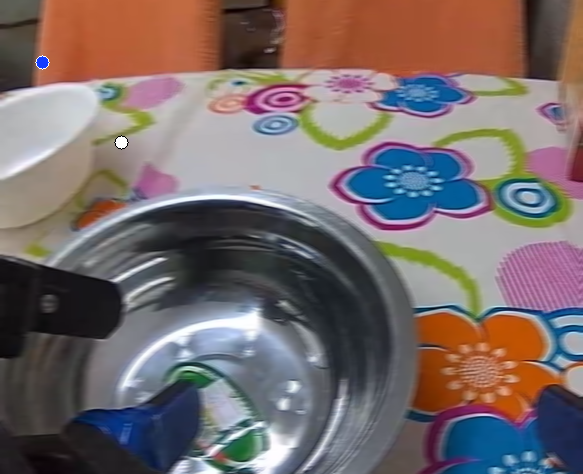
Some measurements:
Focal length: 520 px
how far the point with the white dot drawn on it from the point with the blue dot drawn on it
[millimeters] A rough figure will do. 647 mm
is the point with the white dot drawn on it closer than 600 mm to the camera yes
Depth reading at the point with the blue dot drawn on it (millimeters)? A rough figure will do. 829 mm
